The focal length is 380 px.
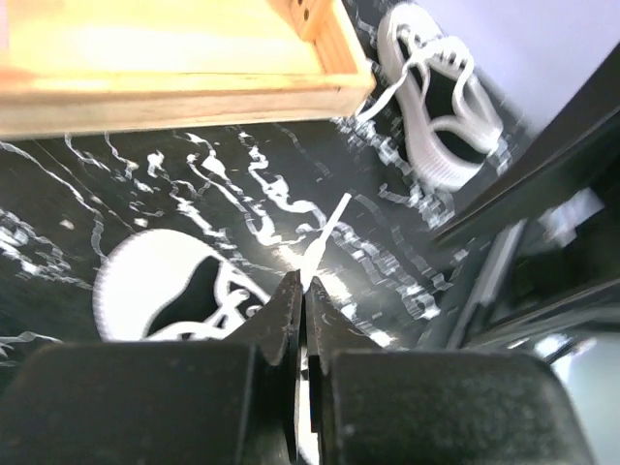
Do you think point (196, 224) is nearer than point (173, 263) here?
No

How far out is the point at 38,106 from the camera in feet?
0.82

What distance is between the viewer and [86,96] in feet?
0.84

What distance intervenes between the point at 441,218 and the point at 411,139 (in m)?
0.10

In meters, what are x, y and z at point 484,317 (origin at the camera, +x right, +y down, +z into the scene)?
(0.185, 0.087, 0.400)

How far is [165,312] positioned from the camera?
23.7 cm

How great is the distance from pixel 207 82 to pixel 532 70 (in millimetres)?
514

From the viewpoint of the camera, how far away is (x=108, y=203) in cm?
28.3

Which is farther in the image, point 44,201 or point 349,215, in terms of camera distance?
point 349,215

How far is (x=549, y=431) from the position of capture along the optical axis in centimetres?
3.1

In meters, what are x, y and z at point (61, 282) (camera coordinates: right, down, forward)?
(-0.170, 0.032, 0.254)

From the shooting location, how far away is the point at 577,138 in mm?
125

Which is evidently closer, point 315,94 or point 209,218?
point 209,218

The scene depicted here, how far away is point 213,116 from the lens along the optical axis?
330 millimetres

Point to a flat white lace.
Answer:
(327, 222)

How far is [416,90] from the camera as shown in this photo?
41.6cm

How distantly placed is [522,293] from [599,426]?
0.45m

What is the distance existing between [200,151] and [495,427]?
33.1cm
